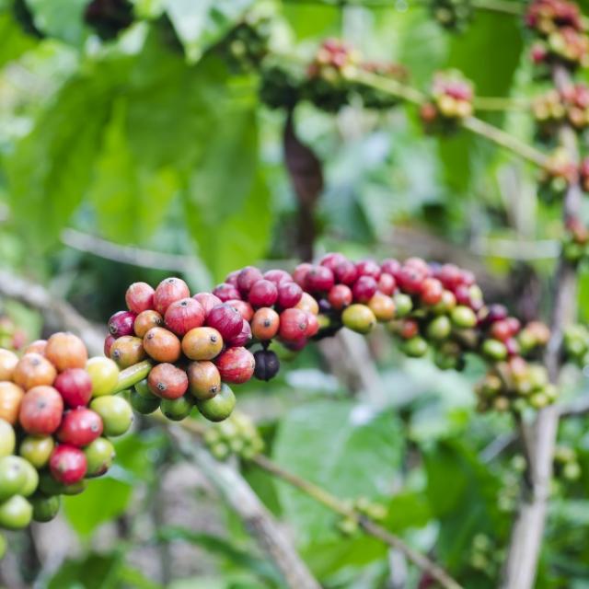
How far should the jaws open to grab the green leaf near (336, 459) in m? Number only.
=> 0.084
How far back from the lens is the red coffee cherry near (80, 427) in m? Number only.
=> 0.366
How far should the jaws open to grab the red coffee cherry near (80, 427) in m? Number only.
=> 0.012
